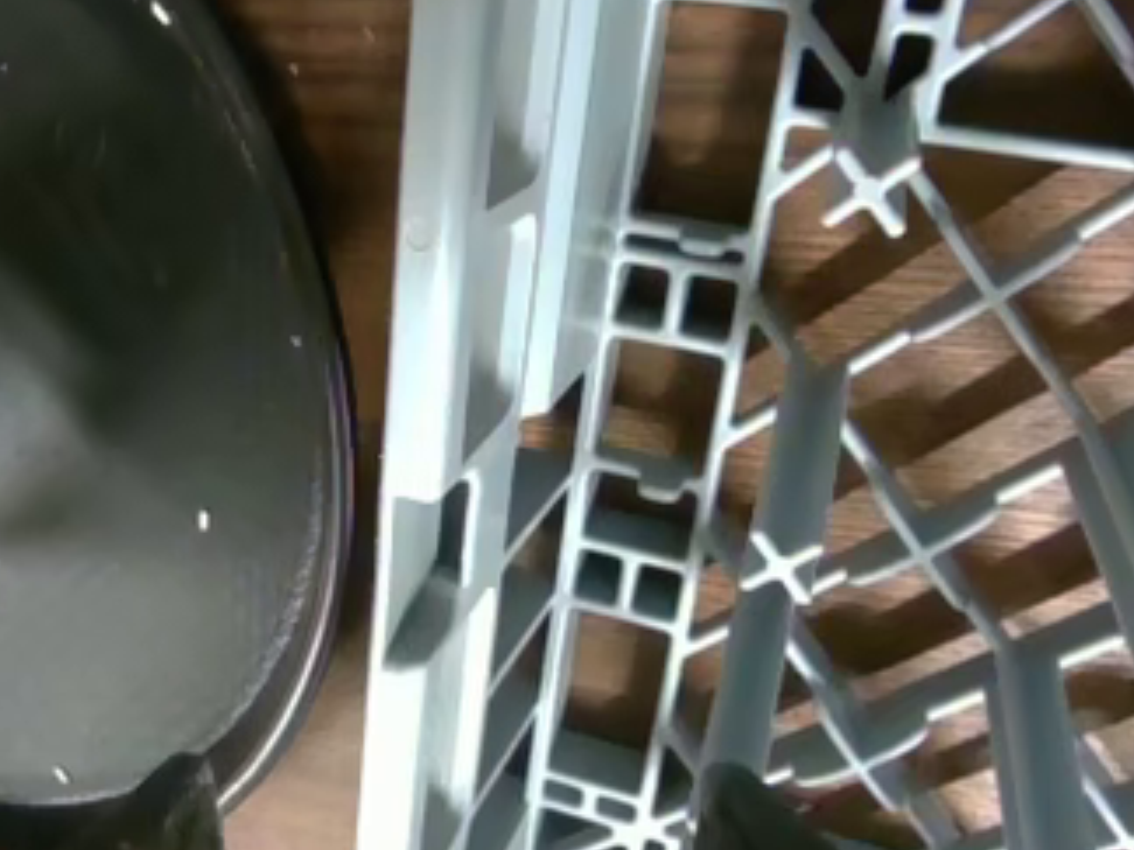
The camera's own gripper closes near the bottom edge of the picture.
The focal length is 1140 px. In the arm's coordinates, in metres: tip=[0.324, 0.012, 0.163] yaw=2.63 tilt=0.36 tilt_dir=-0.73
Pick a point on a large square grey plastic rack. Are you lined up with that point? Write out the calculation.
Large square grey plastic rack: pixel (1009, 302)
Going straight down, the gripper lands at: (703, 327)
Error right in the picture ~ 0.054 m
Error up in the picture ~ 0.013 m
Picture right, in the arm's axes = (cos(yaw), sin(yaw)) = (cos(2.63), sin(2.63)) = (-0.872, 0.490)
Picture up, in the arm's axes = (-sin(yaw), cos(yaw)) = (-0.490, -0.872)
Move = error right * picture right + error up * picture up = 0.054 * (-0.872, 0.490) + 0.013 * (-0.490, -0.872) = (-0.053, 0.015) m
Target = tip + move = (0.324, 0.012) + (-0.053, 0.015) = (0.271, 0.027) m
Distance to move = sqrt((-0.053)**2 + 0.015**2) = 0.055 m
Lined up (within 0.02 m)? 0.055 >= 0.02, so no
